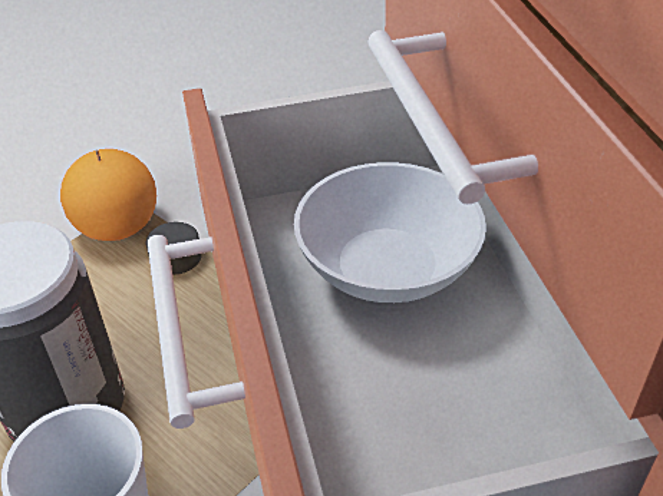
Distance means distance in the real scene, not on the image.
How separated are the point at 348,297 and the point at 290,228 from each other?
0.07 metres

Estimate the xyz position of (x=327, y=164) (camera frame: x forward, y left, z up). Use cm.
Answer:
(53.6, 0.2, 5.6)

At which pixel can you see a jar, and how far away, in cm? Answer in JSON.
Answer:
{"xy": [29, 323], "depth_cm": 45.2}

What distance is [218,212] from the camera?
15.66 inches

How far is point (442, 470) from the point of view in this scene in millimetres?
387

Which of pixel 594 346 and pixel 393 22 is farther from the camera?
pixel 393 22

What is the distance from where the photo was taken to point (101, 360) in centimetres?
51.3

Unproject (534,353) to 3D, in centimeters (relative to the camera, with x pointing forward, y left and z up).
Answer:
(43.8, -11.0, -5.7)

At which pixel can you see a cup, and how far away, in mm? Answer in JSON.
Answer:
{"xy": [79, 482], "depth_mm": 473}

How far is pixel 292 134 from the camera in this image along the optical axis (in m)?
0.51

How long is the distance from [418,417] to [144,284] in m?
0.32

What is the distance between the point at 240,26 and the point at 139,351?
0.51 meters

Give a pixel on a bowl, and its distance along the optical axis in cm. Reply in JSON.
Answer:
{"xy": [388, 231], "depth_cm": 50.6}

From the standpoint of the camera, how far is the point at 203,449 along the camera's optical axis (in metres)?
0.54

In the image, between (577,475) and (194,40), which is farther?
(194,40)

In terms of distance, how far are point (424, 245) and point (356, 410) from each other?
0.416 ft

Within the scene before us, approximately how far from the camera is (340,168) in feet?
1.77

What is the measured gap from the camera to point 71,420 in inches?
17.51

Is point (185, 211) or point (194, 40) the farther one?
point (194, 40)

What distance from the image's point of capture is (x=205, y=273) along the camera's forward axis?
2.162ft
